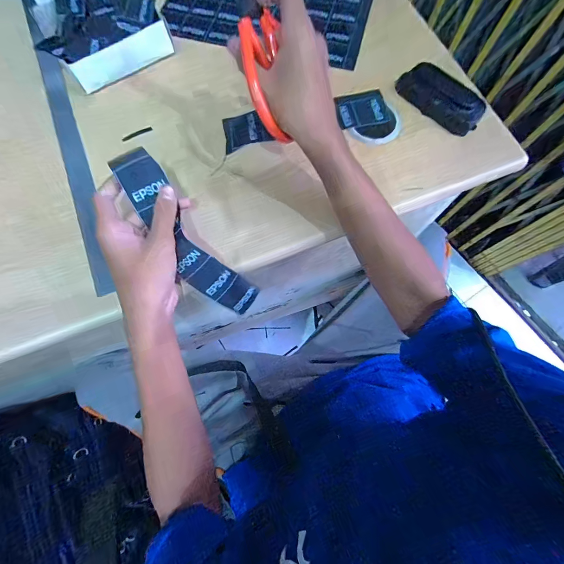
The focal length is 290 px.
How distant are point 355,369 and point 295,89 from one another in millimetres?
402

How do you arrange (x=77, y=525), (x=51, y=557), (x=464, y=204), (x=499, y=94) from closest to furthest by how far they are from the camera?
1. (x=51, y=557)
2. (x=77, y=525)
3. (x=499, y=94)
4. (x=464, y=204)

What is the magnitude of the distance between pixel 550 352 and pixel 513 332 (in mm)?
119

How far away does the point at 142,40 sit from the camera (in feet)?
1.226

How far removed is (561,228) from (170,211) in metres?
1.053

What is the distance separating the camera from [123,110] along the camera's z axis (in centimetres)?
37.2

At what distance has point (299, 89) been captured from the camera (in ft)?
0.836

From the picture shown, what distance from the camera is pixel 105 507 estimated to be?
597 mm

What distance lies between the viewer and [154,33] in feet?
1.234

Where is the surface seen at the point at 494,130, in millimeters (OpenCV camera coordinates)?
(259, -185, 358)

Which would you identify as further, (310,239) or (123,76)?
(123,76)

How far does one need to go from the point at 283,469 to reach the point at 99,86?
0.540m

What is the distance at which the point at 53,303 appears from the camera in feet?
1.746

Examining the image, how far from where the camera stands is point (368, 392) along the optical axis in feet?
1.498

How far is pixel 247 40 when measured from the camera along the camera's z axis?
246 millimetres

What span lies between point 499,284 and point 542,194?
0.378m

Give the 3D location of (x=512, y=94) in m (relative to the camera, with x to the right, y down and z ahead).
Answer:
(0.562, -0.458, 0.717)

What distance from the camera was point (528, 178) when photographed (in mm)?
780

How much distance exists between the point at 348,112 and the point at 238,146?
0.146m

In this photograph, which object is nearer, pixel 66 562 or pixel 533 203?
pixel 66 562

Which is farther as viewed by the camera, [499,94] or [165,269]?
[499,94]

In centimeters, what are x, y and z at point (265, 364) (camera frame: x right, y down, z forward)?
(-3.1, 15.0, 53.6)

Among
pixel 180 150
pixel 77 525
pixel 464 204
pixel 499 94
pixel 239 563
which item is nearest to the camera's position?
pixel 239 563
